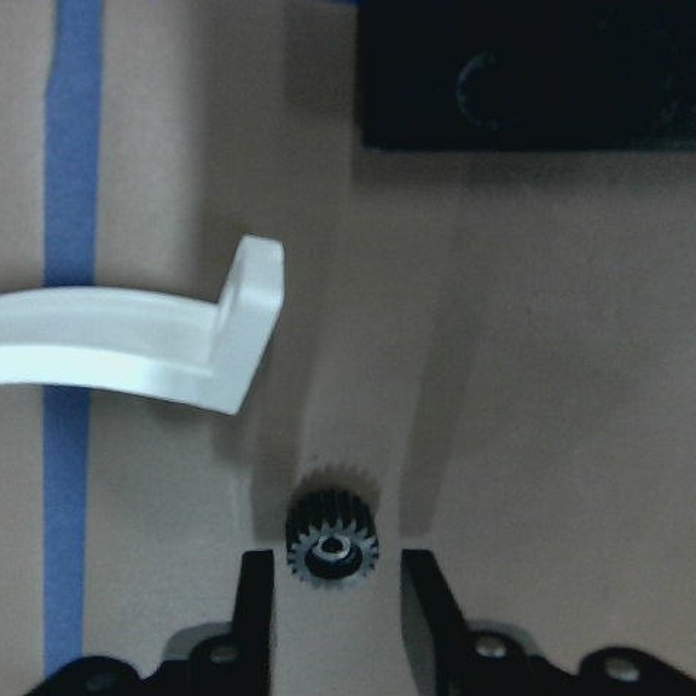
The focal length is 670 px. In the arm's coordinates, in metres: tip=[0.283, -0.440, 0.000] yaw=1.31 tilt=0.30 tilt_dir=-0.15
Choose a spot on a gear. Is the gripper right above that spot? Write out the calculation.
Gear: at (331, 535)
Where the gripper would land: (337, 591)
Gap right in the image ≈ -0.001 m
Gap up in the image ≈ 0.015 m
Image right, in the arm's axes = (cos(yaw), sin(yaw)) = (cos(1.31), sin(1.31)) = (0.258, 0.966)
Image up, in the arm's axes = (-sin(yaw), cos(yaw)) = (-0.966, 0.258)
Move = gap right × image right + gap up × image up = -0.001 × (0.258, 0.966) + 0.015 × (-0.966, 0.258) = (-0.015, 0.003) m
New position = tip + move = (0.283, -0.440) + (-0.015, 0.003) = (0.268, -0.437) m
Length of the move = √((-0.015)² + 0.003²) = 0.015 m
Lined up (within 0.02 m)? 0.015 < 0.02, so yes
